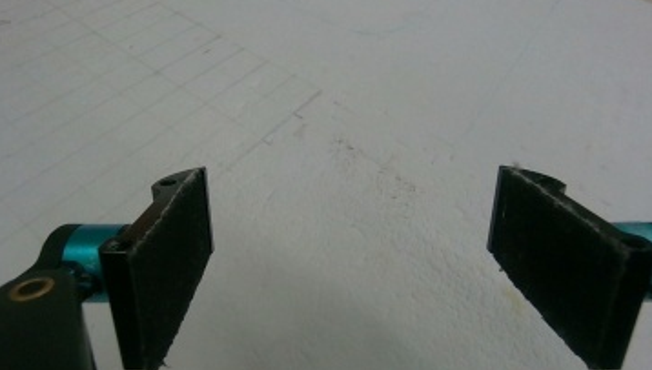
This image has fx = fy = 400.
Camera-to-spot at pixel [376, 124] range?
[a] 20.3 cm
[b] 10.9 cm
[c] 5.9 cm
[a]

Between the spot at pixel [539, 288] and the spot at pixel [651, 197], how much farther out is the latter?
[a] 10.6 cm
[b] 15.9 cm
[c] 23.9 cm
[a]

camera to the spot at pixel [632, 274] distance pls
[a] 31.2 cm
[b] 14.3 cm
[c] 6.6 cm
[c]

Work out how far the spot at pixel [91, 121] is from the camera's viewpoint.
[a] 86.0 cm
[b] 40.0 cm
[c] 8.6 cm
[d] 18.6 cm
[d]

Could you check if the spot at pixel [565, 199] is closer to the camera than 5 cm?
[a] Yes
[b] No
[b]

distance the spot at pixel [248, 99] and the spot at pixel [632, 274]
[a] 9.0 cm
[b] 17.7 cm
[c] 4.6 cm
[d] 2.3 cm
[b]

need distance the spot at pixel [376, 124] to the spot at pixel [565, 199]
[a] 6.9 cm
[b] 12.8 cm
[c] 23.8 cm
[b]

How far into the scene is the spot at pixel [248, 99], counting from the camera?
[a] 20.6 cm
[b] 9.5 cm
[a]

